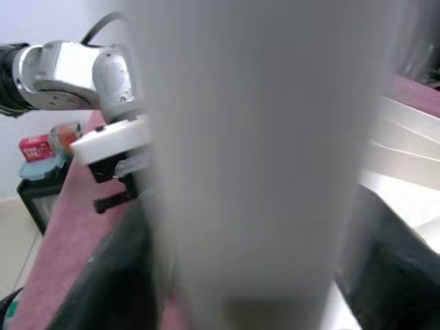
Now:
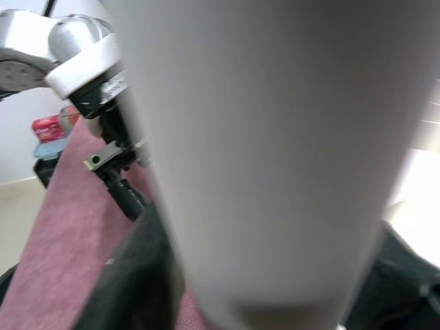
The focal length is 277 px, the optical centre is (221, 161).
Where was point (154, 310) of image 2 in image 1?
on the gripper
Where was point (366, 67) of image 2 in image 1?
out of view
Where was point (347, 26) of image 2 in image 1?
out of view
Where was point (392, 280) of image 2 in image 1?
on the gripper
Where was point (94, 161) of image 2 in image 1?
moved
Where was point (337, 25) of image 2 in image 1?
out of view
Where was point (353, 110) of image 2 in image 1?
out of view
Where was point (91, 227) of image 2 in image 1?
hidden
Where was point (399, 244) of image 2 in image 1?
on the gripper
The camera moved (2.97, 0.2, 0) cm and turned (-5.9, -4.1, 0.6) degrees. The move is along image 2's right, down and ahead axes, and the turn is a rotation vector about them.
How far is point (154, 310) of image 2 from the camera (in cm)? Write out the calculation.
Same point in image 1: it moves with the camera, so can't triangulate
Depth: about 6.3 cm
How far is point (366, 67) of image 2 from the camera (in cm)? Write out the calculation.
Same point in image 1: out of view, so can't triangulate
Depth: about 4.1 cm
